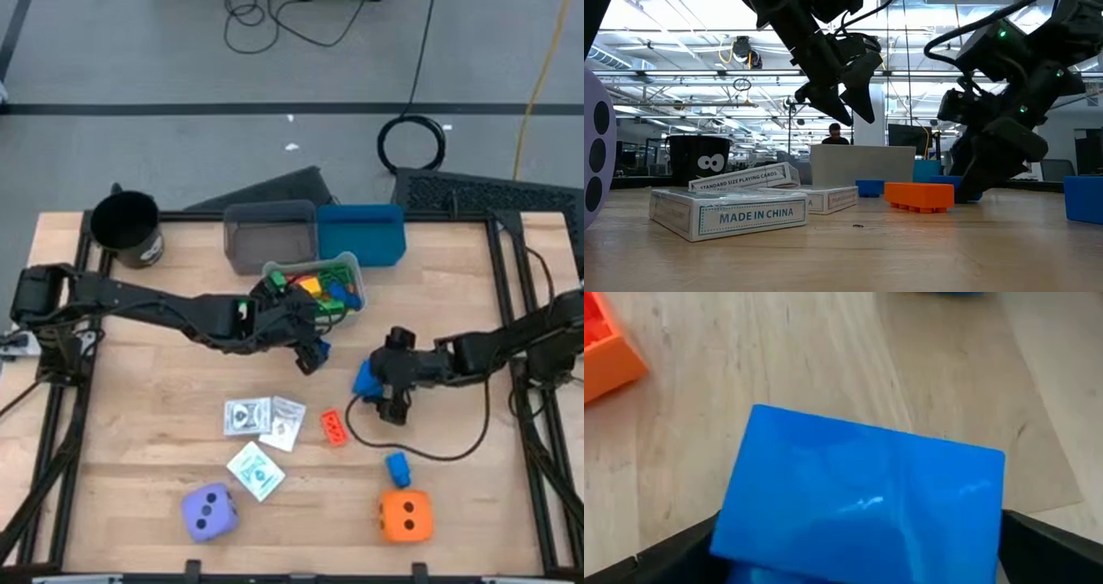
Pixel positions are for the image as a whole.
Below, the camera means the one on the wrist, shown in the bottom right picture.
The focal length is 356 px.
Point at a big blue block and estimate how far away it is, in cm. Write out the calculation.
Location: (860, 523)
Edges: (715, 529), (998, 552)
Span in pixels = sqrt((998 - 715)**2 + (552 - 529)**2) = 284 px
Actual span ~ 6.5 cm
Depth = focal length * actual span / span in pixels = 356 * 6.5 / 284 = 8.1 cm
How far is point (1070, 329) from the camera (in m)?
0.134
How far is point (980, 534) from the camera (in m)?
0.081
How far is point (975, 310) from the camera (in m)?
0.137
